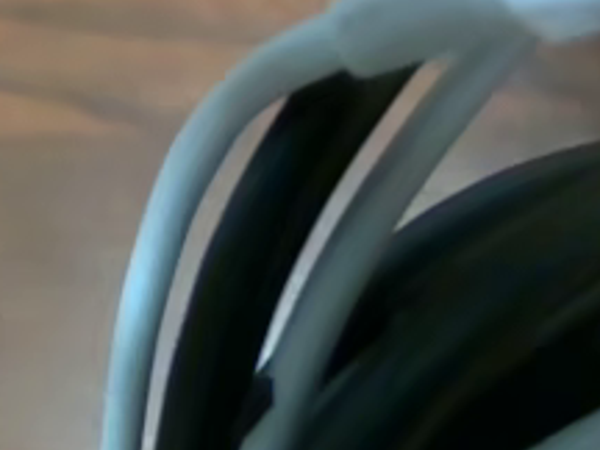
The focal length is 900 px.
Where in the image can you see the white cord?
(156, 245)

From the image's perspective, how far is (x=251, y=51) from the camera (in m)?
0.200

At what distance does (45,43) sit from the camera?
0.702 feet

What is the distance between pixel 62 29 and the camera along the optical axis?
0.212 metres

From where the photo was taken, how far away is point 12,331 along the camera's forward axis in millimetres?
232

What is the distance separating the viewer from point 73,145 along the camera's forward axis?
0.217 m

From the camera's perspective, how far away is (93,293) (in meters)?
0.223

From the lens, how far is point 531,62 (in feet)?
0.602

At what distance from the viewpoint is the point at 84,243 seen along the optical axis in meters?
0.221

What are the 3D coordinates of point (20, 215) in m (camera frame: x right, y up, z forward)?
(-0.071, 0.003, 0.225)
